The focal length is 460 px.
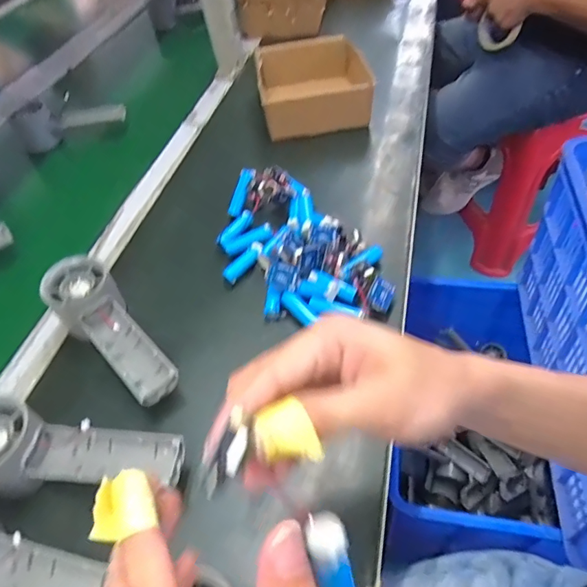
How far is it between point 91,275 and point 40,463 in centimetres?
16.3

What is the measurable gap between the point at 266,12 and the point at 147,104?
0.30 m

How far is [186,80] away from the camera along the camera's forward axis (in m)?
0.91

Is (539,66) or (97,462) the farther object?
(539,66)

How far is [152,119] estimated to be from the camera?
0.92m

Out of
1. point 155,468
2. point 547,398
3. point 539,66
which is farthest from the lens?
point 539,66

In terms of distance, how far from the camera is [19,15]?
1612 millimetres

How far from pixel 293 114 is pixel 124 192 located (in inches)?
17.97

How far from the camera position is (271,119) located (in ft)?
1.95

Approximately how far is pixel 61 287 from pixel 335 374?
0.990 feet

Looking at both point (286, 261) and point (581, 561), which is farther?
point (581, 561)

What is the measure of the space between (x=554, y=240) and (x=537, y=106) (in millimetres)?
469

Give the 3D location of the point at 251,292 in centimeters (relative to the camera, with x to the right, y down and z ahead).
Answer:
(-4.2, -0.1, 45.8)

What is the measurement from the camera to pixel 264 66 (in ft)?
2.23

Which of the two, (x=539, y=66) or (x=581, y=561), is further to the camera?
(x=539, y=66)

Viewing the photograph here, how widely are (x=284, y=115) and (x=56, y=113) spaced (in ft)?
1.07

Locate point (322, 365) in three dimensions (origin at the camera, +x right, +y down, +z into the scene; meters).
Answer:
(0.013, 0.032, 0.209)

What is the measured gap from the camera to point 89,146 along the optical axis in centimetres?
69.7

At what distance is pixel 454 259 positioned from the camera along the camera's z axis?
1.34 m

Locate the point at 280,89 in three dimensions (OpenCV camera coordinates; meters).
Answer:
(-0.020, -0.310, 0.703)

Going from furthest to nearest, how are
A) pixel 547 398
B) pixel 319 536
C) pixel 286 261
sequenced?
pixel 286 261 → pixel 547 398 → pixel 319 536

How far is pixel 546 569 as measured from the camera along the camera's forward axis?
1.503 feet

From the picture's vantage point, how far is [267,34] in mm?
816
